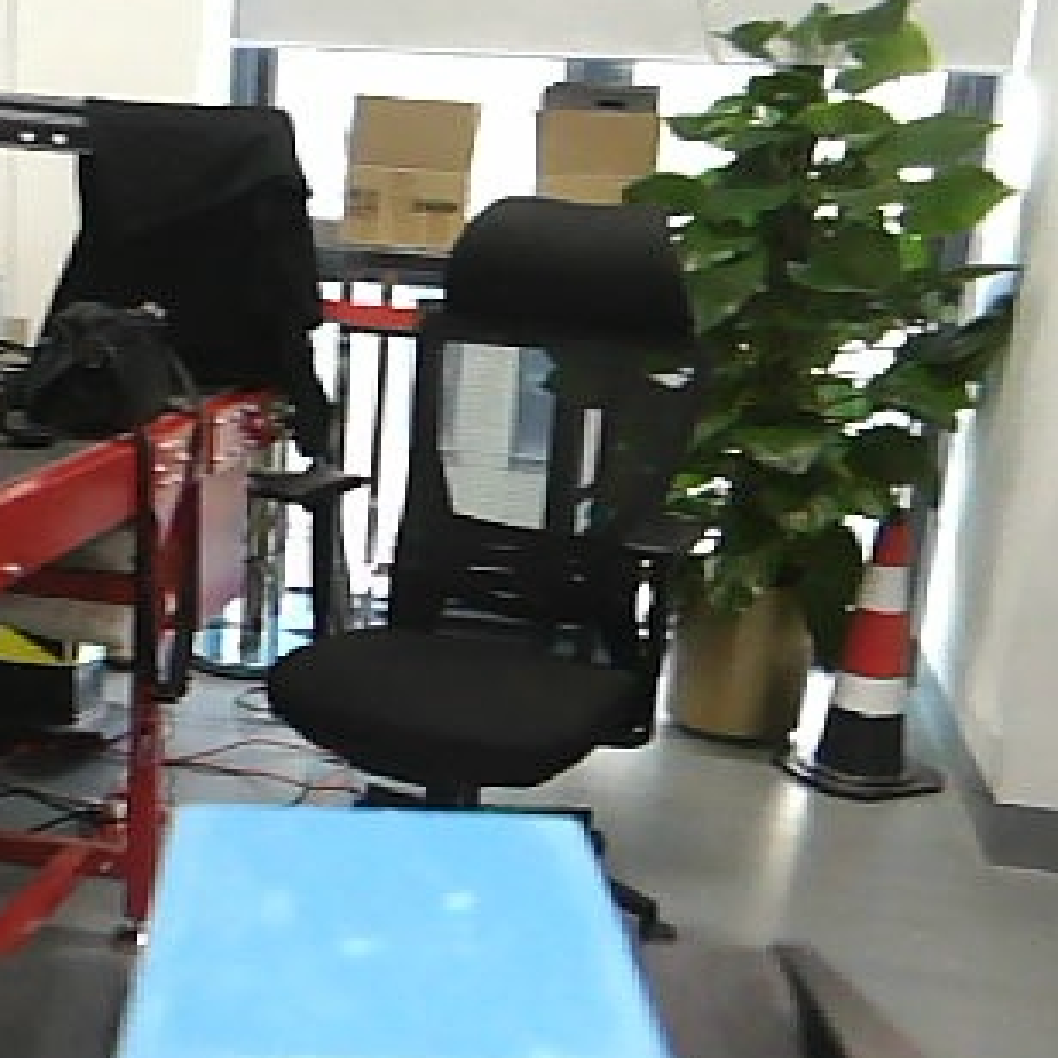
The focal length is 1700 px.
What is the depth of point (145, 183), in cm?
246.8
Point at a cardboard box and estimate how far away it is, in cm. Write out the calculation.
Pixel: (413, 145)
Endpoints: (403, 247), (415, 100)
Size in pixels = sqrt((415 - 403)**2 + (247 - 100)**2) = 147 px
True size ~ 27.5 cm
Distance = focal length * true size / size in pixels = 1700 * 27.5 / 147 = 318.0 cm
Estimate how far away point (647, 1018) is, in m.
0.092
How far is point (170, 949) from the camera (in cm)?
9.4
